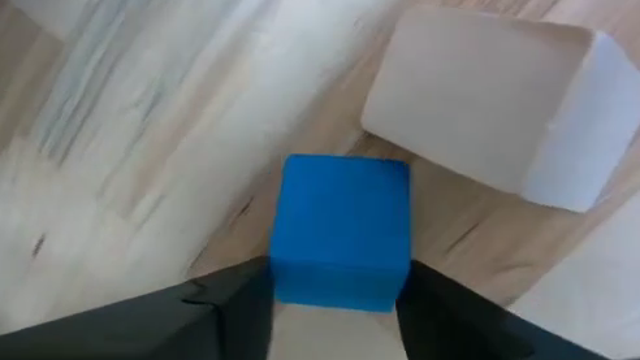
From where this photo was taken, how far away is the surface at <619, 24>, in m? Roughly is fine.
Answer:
about 0.10 m
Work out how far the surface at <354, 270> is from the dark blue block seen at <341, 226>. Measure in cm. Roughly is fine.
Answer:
about 1 cm
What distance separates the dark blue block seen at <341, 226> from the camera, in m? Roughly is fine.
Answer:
about 0.10 m
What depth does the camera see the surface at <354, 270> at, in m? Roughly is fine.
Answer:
about 0.10 m
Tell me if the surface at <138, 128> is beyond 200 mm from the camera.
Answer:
no
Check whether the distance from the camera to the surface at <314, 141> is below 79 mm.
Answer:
no
